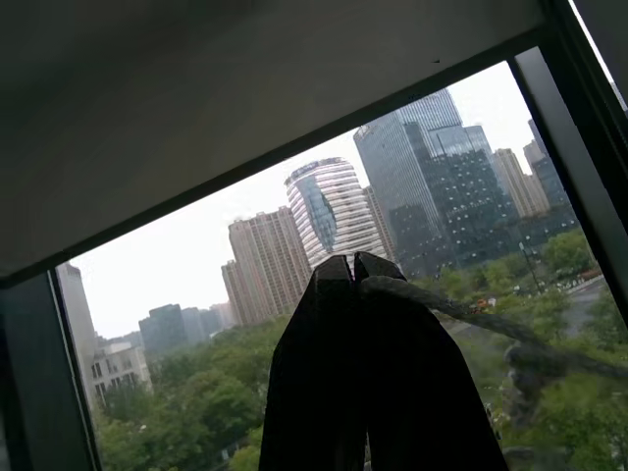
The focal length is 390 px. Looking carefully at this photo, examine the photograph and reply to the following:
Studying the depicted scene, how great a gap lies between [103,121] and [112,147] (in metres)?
0.059

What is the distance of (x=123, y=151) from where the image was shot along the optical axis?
80.4cm

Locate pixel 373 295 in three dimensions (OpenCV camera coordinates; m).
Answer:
(0.011, 0.012, 0.076)

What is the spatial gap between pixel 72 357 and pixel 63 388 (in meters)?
0.120

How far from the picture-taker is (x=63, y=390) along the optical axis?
1.089m

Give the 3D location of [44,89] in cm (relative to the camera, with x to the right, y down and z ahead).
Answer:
(-56.0, -30.5, 79.9)

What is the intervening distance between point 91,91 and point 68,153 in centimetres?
13.9

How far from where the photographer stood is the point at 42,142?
0.814 metres

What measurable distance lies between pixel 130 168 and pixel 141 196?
0.207 ft

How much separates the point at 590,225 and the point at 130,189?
3.316 ft

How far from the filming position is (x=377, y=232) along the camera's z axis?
61.42 inches

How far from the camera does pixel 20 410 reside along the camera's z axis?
0.918 metres

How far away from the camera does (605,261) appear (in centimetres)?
100.3

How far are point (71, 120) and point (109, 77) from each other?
123 mm

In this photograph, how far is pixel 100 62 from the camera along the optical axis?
0.788 meters

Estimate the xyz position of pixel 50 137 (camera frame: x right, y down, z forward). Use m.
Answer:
(-0.557, -0.208, 0.812)

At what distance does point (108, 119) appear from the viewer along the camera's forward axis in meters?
0.805

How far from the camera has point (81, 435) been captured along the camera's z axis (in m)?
1.090
